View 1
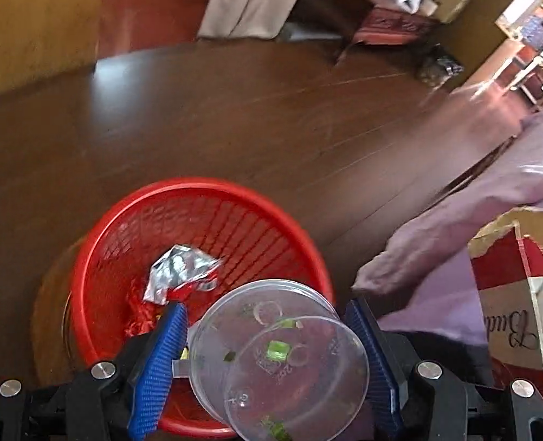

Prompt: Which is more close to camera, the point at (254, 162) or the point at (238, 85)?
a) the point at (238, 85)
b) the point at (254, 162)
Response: b)

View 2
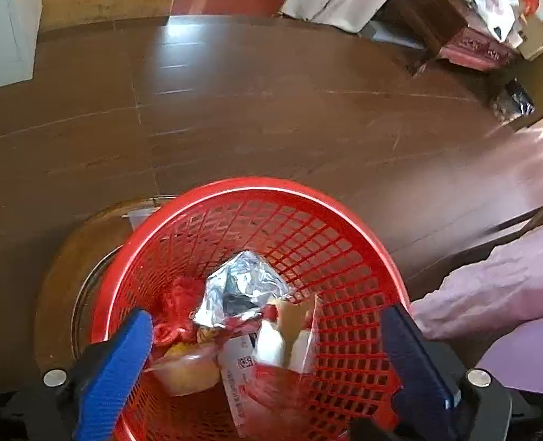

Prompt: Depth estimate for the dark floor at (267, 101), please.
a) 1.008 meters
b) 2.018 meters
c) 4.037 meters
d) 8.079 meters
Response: a)

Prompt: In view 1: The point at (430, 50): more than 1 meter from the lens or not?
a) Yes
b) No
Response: a)

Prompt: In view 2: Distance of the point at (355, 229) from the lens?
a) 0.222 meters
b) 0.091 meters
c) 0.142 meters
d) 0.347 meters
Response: a)

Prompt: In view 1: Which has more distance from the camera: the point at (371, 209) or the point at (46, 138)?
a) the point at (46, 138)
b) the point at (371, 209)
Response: b)

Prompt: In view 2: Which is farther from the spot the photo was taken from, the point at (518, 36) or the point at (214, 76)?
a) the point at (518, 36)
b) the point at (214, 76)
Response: a)

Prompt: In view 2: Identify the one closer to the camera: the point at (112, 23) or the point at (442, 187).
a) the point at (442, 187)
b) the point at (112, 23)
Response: b)

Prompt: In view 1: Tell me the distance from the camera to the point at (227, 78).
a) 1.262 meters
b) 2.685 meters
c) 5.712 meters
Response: a)

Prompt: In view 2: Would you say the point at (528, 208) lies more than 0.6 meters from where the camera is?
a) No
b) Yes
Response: b)

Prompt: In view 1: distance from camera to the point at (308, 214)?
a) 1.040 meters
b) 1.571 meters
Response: a)

